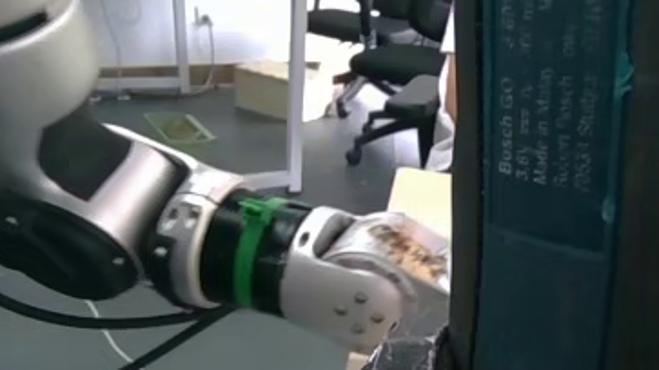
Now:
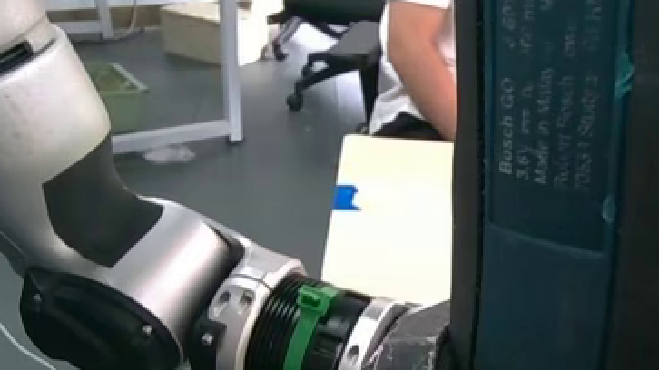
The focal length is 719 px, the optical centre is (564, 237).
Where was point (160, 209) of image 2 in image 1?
moved
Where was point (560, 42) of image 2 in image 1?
on the gripper
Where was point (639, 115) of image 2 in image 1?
on the gripper
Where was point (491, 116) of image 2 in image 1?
on the gripper
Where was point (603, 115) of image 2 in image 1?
on the gripper
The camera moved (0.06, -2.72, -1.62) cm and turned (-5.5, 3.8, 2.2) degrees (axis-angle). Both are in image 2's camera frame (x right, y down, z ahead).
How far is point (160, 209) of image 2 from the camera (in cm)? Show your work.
Same point in image 1: it moved, so can't triangulate
Estimated depth ≈ 30.5 cm
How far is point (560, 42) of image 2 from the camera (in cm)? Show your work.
Same point in image 1: it moves with the camera, so can't triangulate
Estimated depth ≈ 5.8 cm
